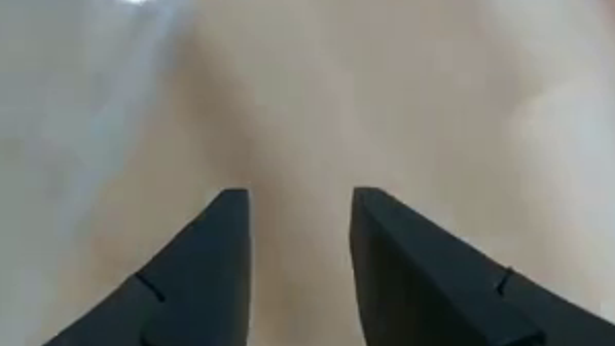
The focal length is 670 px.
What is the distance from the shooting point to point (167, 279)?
7.3 cm

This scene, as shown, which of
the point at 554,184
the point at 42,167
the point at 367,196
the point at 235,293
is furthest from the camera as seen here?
the point at 554,184

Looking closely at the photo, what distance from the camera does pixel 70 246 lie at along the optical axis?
19.6 cm

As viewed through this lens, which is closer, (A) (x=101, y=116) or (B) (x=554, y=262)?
(A) (x=101, y=116)

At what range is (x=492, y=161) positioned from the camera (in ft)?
0.798

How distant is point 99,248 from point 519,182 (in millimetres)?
147

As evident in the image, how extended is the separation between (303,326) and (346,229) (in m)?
0.034

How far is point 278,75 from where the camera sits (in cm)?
21.7

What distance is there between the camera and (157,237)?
20.4 cm

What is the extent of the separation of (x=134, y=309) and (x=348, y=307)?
0.542 ft

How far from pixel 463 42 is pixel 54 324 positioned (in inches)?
6.47

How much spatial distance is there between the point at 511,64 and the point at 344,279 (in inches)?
3.87

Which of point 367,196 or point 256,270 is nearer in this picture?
point 367,196

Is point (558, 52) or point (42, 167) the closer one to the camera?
point (42, 167)

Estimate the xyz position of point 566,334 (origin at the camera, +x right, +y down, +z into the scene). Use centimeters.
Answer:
(2.4, 1.5, 6.6)

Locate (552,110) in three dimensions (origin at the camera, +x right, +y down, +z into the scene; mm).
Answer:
(89, -23, 251)

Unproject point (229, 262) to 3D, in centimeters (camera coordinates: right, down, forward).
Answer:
(-0.9, 1.0, 7.8)

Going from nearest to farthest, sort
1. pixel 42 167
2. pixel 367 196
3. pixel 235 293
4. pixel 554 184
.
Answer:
1. pixel 235 293
2. pixel 367 196
3. pixel 42 167
4. pixel 554 184

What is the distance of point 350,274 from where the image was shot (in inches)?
8.89

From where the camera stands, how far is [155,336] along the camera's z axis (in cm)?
6.1

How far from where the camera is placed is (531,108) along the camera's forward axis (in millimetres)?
249

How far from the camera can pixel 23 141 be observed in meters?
0.191

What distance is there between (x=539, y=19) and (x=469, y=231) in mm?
83
